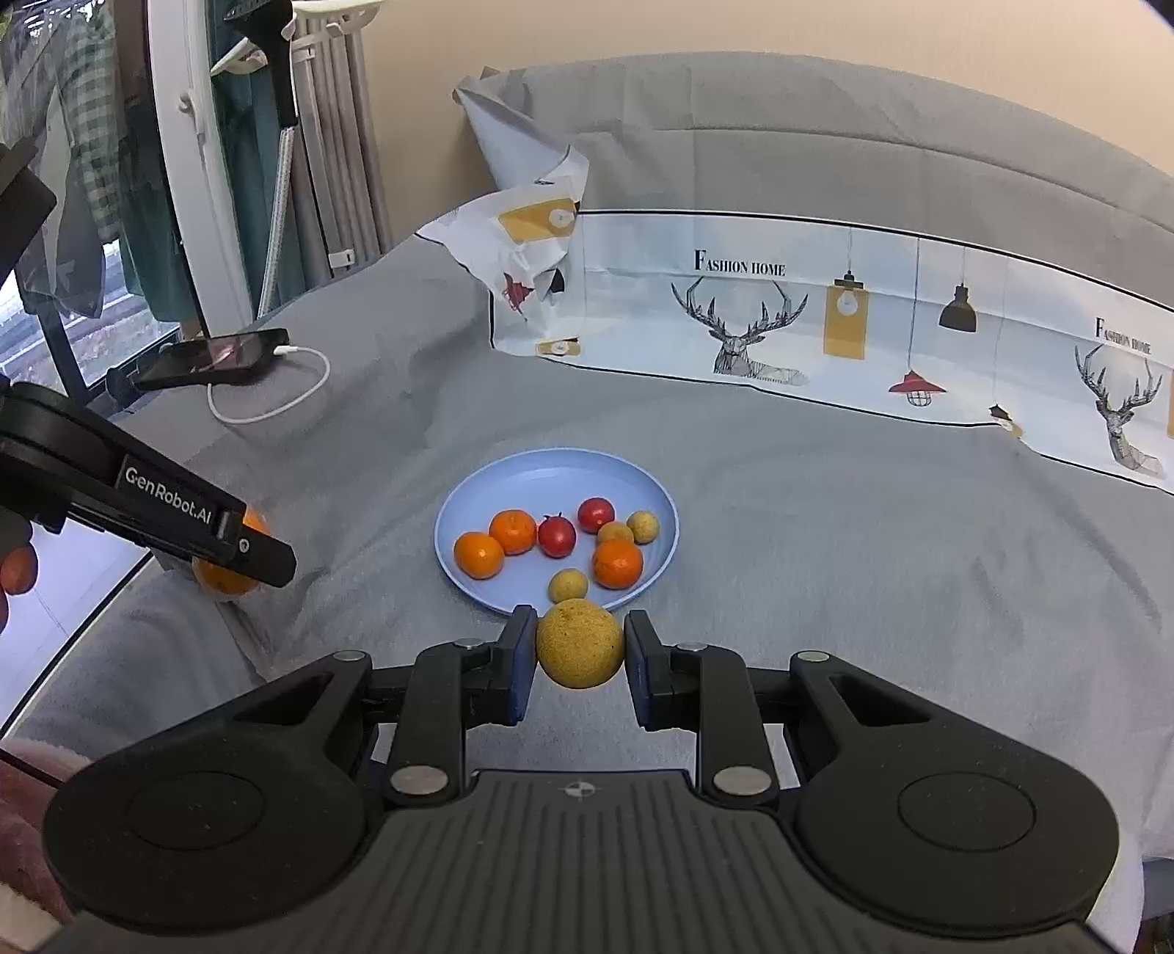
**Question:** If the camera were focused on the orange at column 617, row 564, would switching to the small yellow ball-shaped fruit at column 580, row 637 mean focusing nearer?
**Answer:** yes

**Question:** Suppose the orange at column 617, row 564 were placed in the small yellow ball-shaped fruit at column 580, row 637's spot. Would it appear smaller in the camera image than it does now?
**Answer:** no

